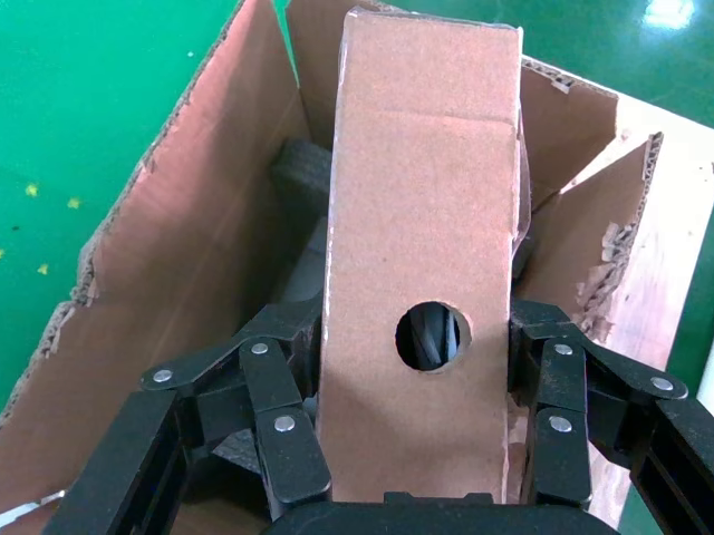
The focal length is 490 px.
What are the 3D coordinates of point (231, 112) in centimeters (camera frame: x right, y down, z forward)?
(-9.6, -12.0, 38.1)

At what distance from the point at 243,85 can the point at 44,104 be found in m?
0.31

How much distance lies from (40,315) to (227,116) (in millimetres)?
314

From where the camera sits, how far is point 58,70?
556mm

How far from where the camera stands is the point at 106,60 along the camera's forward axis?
557 millimetres

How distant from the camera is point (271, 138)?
0.46 m

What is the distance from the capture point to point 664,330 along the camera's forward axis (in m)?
1.09

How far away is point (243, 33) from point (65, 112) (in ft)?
1.01

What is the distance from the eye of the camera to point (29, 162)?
1.781 ft

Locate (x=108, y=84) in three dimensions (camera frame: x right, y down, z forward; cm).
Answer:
(-27.3, -20.3, 55.3)

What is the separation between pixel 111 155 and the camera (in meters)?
0.54

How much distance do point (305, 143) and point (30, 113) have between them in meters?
0.32

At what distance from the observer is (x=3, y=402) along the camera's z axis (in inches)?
19.79

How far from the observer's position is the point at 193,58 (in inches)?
21.90

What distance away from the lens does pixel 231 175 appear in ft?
1.37

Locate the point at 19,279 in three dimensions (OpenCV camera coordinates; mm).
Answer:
(-351, 12, 524)
